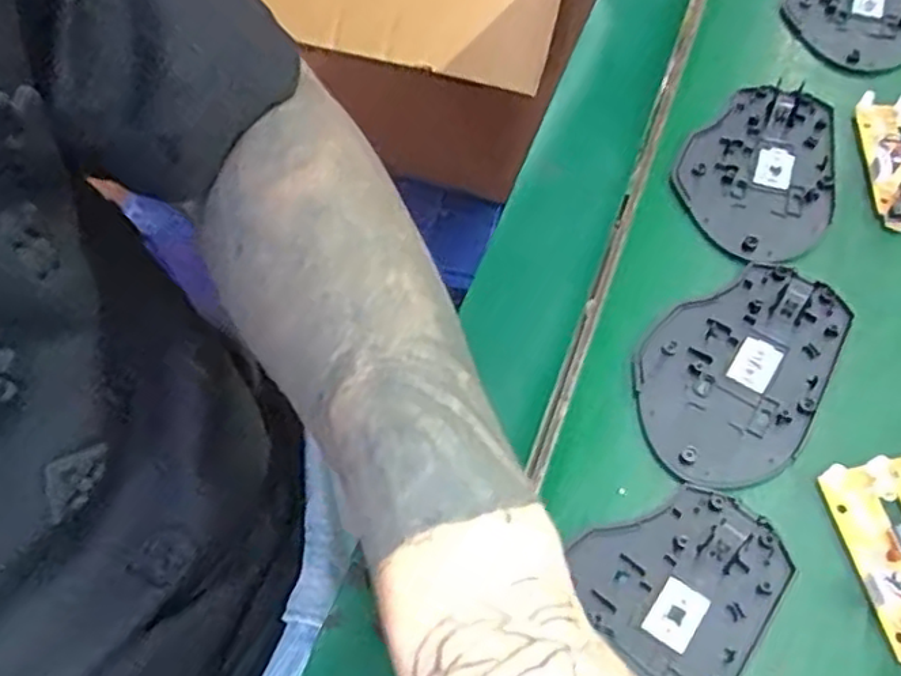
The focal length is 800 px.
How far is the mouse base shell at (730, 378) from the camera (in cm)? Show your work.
Opposite edges: (746, 267), (746, 488)
Physical size ≈ 9.1 cm
Size in pixels = 488 - 267 = 221 px
Depth = focal length * physical size / size in pixels = 800 * 9.1 / 221 = 32.9 cm
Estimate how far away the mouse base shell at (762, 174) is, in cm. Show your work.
Opposite edges: (754, 87), (754, 264)
Physical size ≈ 8.5 cm
Size in pixels = 264 - 87 = 177 px
Depth = focal length * physical size / size in pixels = 800 * 8.5 / 177 = 38.4 cm
